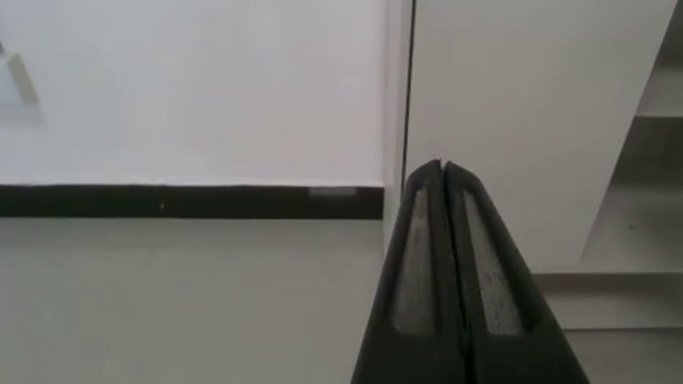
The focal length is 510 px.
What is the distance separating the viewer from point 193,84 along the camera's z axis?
748mm

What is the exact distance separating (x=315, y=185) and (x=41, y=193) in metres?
0.433

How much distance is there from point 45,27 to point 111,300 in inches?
15.07

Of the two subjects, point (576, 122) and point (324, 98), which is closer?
point (576, 122)

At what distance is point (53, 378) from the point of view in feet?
2.233

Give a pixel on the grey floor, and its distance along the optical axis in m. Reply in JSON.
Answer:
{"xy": [139, 335], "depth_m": 0.721}

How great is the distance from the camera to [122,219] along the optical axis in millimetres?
869

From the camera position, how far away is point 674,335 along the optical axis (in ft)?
2.306

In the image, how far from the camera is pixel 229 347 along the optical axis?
0.700 m

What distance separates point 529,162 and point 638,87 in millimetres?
127

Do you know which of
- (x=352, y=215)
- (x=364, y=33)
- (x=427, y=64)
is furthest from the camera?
(x=352, y=215)

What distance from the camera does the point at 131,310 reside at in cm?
75.0

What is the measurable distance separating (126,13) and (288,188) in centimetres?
33.1

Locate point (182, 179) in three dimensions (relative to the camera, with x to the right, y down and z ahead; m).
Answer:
(-0.250, -0.020, 0.840)

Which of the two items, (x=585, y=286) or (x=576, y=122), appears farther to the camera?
(x=585, y=286)

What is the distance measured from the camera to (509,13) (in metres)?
0.422

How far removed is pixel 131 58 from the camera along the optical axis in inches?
28.76

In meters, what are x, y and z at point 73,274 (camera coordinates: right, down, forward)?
(-0.397, 0.124, 0.798)
